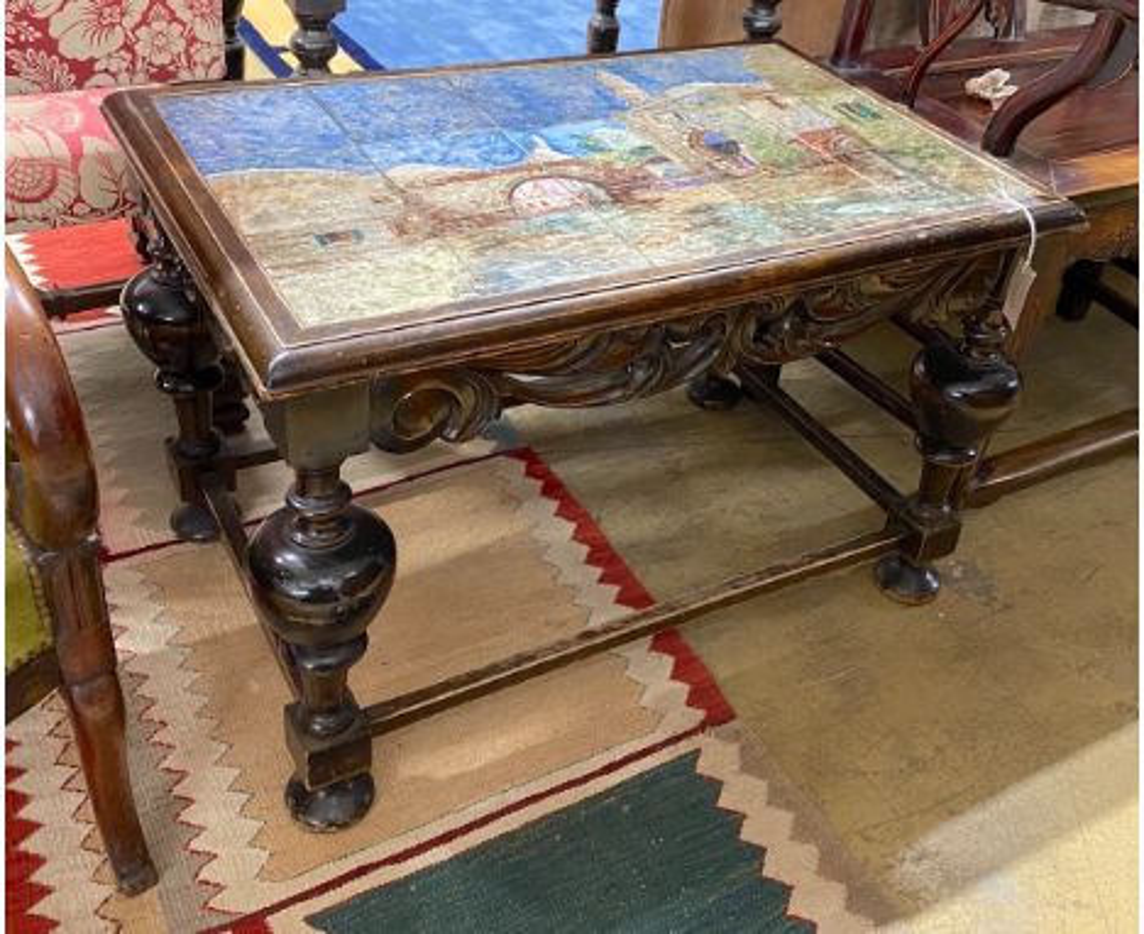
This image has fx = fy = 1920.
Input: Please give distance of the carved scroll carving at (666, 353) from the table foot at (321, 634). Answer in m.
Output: 0.44 m.
